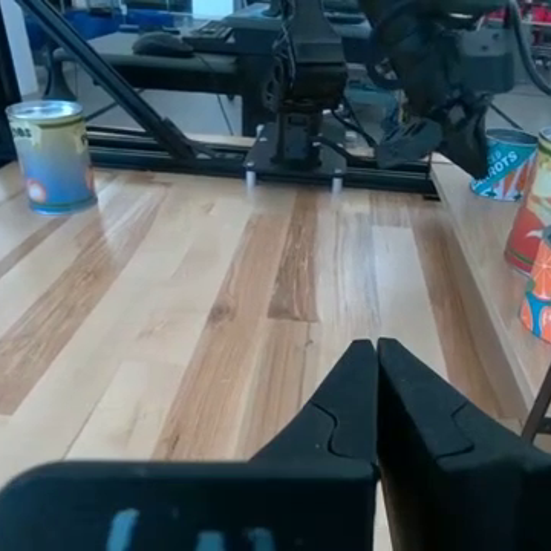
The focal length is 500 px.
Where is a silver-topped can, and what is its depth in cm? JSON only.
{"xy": [48, 129], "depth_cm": 47.6}
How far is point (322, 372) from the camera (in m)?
0.345
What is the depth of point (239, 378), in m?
0.334
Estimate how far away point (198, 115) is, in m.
1.000
